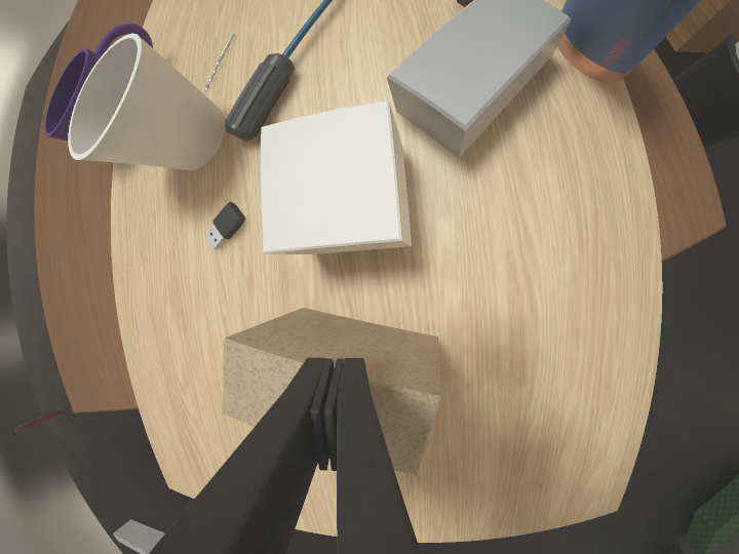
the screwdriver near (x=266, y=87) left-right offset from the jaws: left 52 mm
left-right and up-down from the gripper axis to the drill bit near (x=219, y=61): left 106 mm, up 174 mm
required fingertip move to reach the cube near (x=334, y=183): left 4 mm, up 61 mm, forward 34 mm
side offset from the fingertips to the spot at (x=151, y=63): left 96 mm
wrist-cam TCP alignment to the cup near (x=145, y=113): left 99 mm, up 105 mm
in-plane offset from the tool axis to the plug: left 79 mm, up 44 mm
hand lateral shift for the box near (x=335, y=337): left 5 mm
